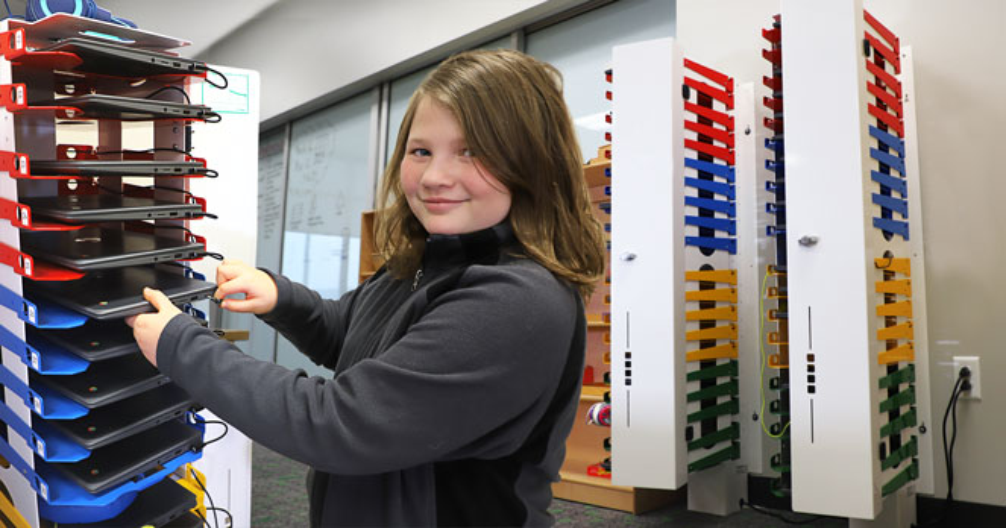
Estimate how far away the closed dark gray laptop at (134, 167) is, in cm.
85.6
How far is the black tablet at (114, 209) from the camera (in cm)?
88.9
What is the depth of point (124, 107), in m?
0.89
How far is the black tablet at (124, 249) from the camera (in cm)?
90.3
